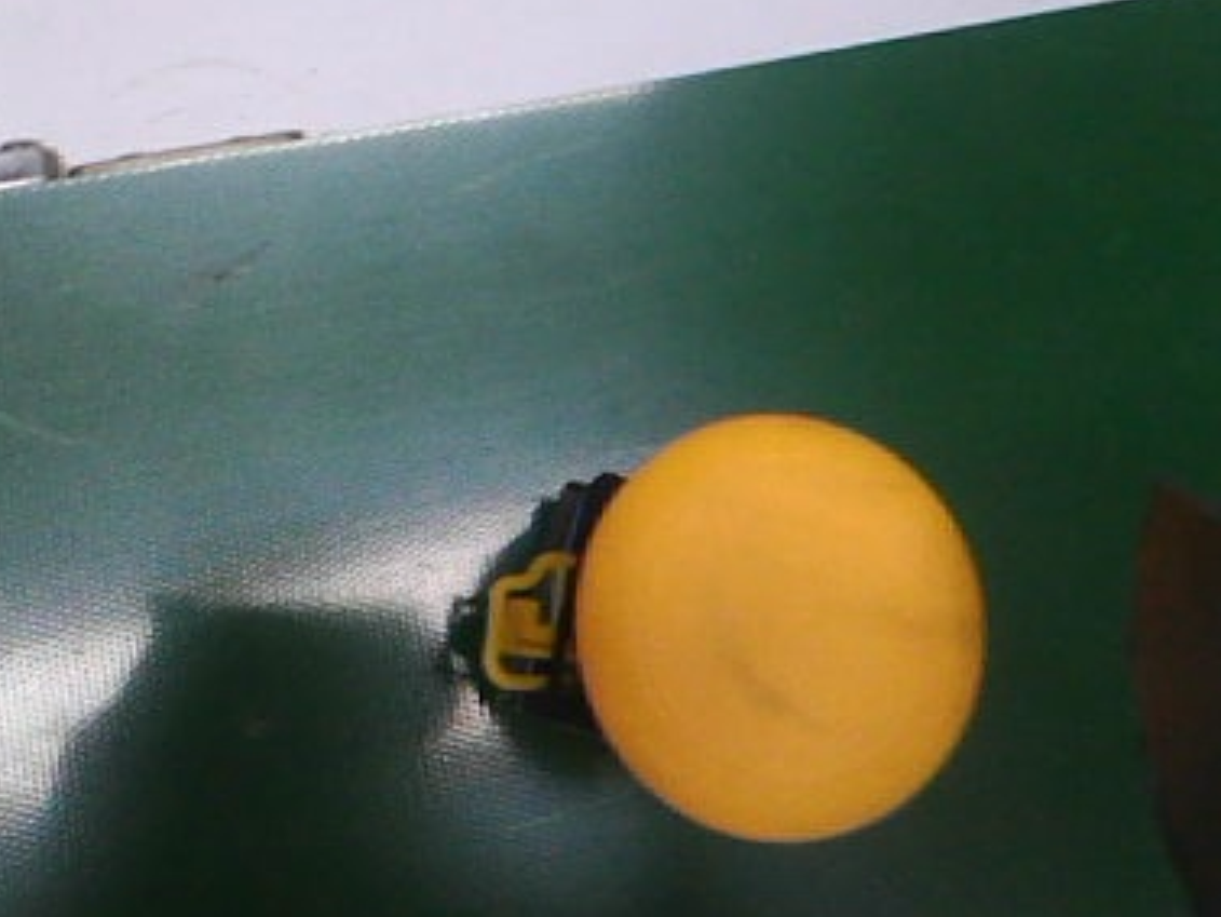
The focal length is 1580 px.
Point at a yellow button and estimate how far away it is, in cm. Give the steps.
Pixel: (778, 578)
Edge pixels: (780, 416), (780, 840)
Apparent span = 840 - 416 = 424 px
Actual span: about 3.8 cm
Depth = focal length * actual span / apparent span = 1580 * 3.8 / 424 = 14.2 cm
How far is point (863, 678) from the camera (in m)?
0.140
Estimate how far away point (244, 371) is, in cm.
21.6
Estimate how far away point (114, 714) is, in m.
0.205
